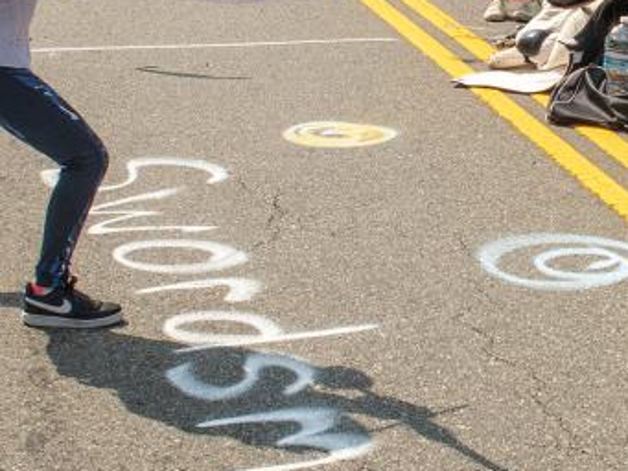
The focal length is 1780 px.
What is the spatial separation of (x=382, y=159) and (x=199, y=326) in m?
2.11

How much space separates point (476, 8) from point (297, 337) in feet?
19.6

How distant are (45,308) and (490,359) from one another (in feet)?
4.29

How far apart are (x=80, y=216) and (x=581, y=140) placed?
2.92 meters

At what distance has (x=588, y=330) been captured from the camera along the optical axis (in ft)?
17.1

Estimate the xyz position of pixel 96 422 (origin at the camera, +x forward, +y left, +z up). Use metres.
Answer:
(4.64, 0.55, -0.47)

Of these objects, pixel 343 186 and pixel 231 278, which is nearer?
pixel 231 278

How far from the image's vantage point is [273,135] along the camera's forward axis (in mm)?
7632

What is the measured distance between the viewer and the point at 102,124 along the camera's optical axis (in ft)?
25.6

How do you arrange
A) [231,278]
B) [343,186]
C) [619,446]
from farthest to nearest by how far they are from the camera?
[343,186] → [231,278] → [619,446]

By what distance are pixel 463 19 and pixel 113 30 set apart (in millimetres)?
2023

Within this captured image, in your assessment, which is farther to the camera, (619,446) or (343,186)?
(343,186)

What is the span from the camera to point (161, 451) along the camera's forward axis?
4.44m

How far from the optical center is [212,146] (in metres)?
7.43

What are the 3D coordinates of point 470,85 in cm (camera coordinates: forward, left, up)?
(857, -75, 73)

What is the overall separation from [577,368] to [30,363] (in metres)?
1.51

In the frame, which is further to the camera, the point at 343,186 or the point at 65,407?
the point at 343,186

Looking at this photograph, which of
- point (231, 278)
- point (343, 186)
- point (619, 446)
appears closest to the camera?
point (619, 446)

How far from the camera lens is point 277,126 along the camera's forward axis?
7794 mm

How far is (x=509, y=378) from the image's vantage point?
4.86 meters

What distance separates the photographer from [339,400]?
4726mm

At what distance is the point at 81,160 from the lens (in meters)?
5.30

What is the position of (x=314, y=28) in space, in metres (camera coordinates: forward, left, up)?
(10.12, 0.00, 1.18)
